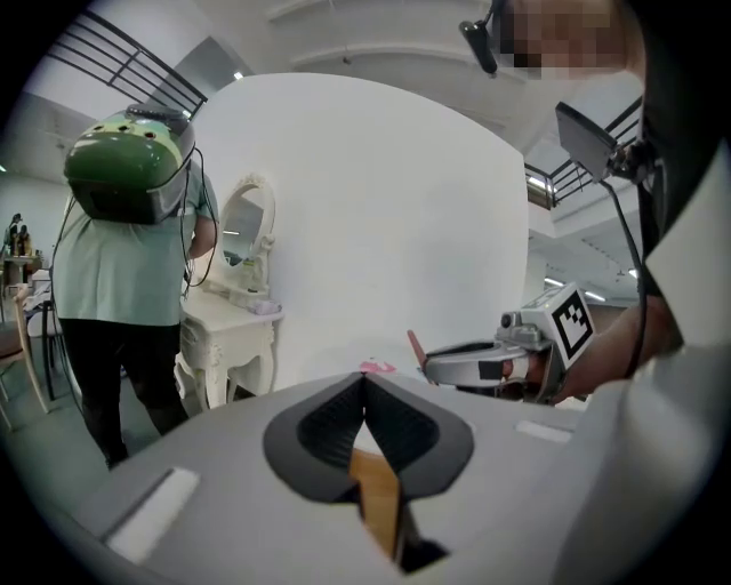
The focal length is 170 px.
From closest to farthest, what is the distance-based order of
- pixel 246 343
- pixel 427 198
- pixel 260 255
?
pixel 246 343
pixel 427 198
pixel 260 255

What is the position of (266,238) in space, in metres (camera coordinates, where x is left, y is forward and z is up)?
(0.573, 0.904, 0.312)

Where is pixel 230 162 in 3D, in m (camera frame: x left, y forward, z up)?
(1.154, 1.041, 1.105)

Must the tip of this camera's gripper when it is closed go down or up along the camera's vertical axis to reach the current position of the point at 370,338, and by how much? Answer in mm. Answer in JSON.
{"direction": "down", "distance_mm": 185}

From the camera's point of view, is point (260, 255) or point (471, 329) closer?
point (471, 329)

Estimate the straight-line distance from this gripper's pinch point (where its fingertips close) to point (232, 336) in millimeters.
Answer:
756

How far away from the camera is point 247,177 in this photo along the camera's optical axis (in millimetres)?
922

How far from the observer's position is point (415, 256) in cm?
80.9

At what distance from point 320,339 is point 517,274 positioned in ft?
3.614

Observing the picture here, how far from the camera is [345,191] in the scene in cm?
87.3

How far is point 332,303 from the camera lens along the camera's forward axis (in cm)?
88.4

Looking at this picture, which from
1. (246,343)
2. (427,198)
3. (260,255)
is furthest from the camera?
(260,255)

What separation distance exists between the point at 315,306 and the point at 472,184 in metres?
1.078

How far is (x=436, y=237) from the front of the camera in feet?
2.593

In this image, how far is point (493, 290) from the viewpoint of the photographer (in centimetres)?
73.9

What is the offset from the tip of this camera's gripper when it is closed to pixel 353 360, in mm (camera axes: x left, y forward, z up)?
(68, 752, -307)

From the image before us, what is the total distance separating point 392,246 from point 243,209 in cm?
108.4

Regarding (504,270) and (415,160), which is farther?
(415,160)

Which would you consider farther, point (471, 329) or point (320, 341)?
point (320, 341)

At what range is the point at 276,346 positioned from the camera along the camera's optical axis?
952 millimetres

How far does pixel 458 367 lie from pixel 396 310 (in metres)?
0.672

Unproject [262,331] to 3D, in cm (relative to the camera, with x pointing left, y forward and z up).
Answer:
(53.3, 80.6, -21.0)

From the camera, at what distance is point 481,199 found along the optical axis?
74.5 centimetres

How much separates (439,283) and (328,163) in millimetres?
942

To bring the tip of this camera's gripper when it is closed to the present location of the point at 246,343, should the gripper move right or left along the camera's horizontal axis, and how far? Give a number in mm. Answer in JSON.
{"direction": "left", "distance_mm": 563}

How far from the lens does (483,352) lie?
160 millimetres

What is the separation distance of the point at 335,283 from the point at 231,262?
833 millimetres
